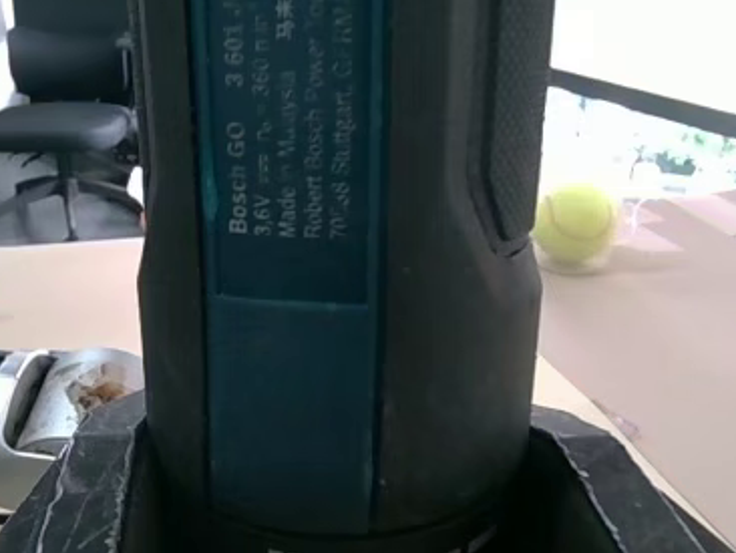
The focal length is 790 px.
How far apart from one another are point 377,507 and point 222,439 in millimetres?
15

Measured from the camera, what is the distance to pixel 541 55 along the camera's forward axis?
66 mm

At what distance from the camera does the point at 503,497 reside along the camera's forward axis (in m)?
0.077

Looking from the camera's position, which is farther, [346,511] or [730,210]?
[730,210]

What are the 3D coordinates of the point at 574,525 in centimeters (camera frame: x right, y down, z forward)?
(1.8, 2.2, 7.1)

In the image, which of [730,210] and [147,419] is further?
[730,210]

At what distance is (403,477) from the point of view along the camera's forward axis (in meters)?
0.068

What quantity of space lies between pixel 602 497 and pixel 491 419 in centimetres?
1.1

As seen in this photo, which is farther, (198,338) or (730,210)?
(730,210)

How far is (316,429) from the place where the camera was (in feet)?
0.218

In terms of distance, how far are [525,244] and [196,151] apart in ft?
0.094

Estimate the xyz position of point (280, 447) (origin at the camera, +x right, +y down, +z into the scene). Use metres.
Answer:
(-0.008, 0.015, 0.068)

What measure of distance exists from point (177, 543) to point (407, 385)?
0.103ft

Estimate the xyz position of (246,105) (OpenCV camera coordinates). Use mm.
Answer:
(-10, -13, 62)

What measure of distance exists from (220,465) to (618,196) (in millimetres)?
589

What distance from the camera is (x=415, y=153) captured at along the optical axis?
6.2 cm

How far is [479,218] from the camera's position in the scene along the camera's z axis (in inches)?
2.55

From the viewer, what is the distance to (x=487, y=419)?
0.071m

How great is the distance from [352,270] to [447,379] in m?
0.013

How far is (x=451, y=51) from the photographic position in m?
0.061

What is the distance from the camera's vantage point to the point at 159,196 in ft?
0.217
